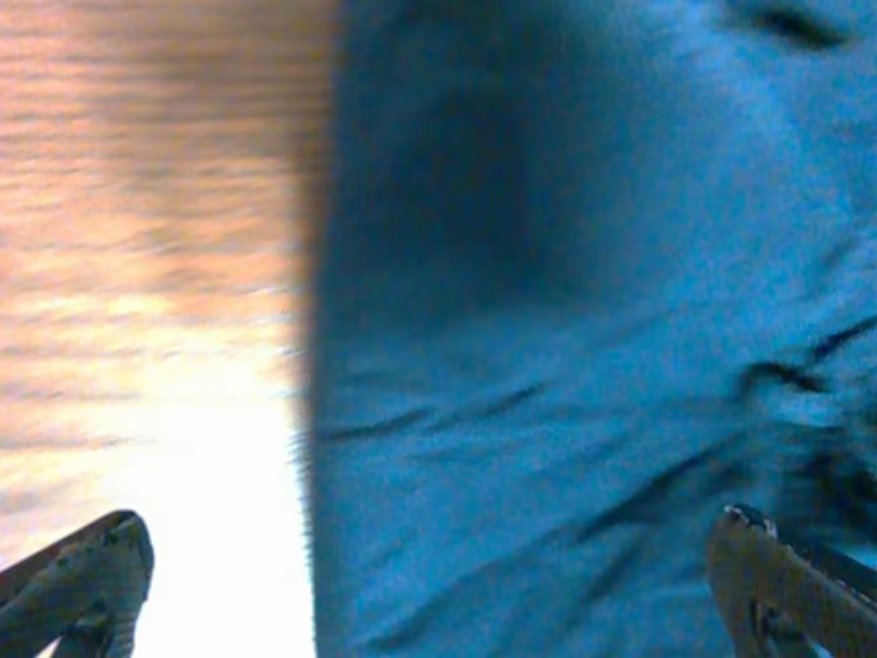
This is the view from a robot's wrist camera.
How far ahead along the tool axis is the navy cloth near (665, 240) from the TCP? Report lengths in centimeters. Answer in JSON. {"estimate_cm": 14}
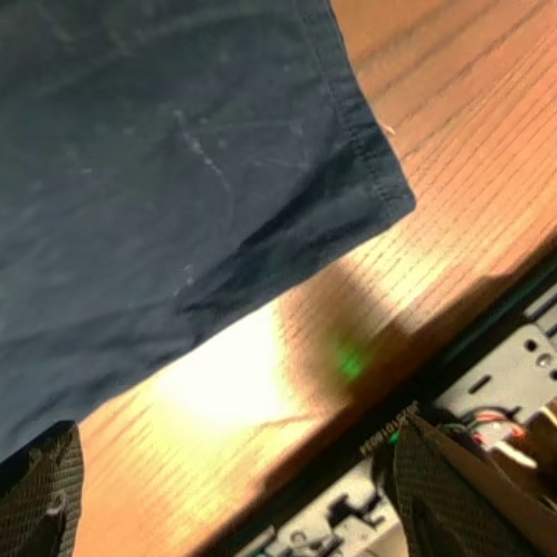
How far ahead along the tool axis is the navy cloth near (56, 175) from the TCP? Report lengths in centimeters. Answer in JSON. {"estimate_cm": 14}
